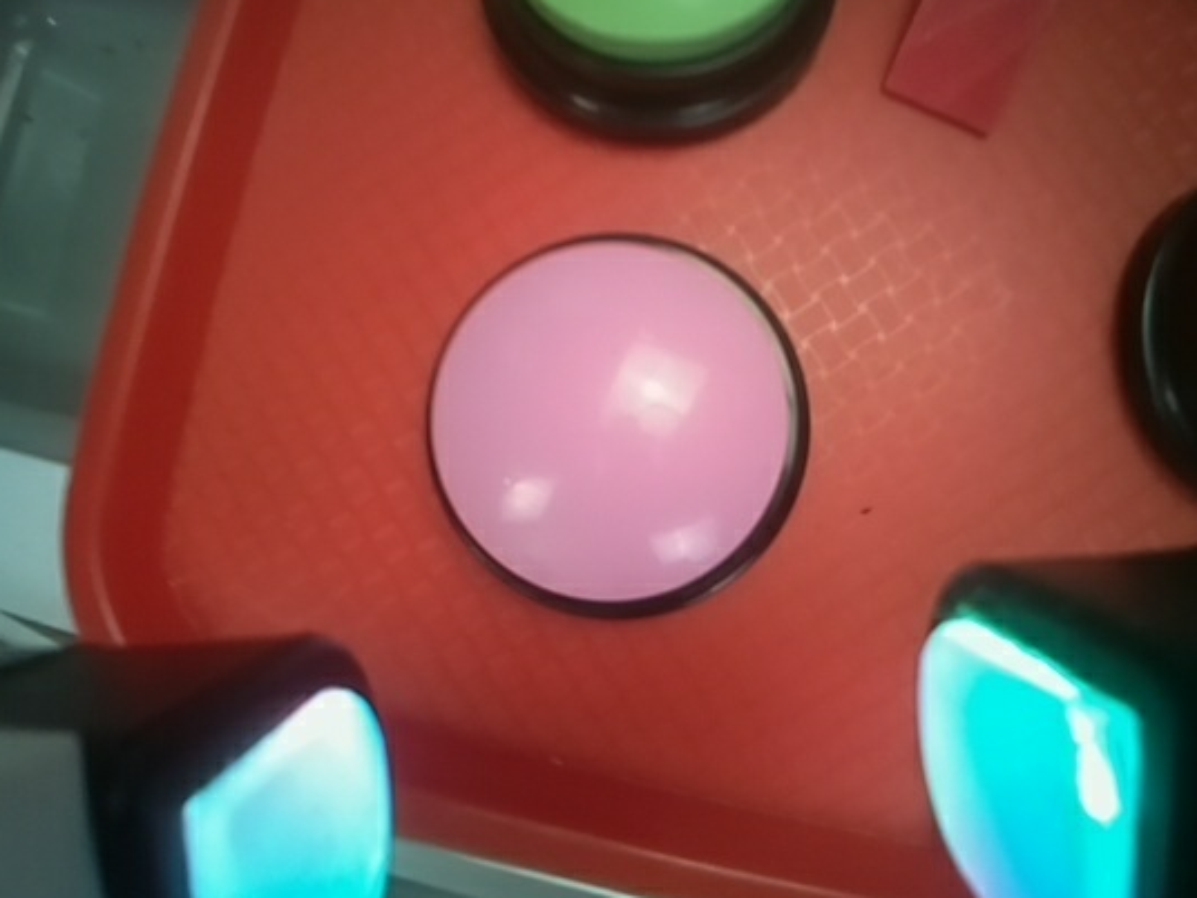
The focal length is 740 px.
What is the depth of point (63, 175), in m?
0.19
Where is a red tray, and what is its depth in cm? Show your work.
Position in the image: (711, 756)
Edge pixels: (141, 217), (1163, 472)
Size in the image = √((1163 − 141)² + (472 − 217)²) = 1053 px
True size ≈ 25.0 cm
Distance from the camera = focal length × true size ÷ size in the image = 740 × 25.0 ÷ 1053 = 17.6 cm
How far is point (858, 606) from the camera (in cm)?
17.2
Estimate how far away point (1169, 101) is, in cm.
17.8
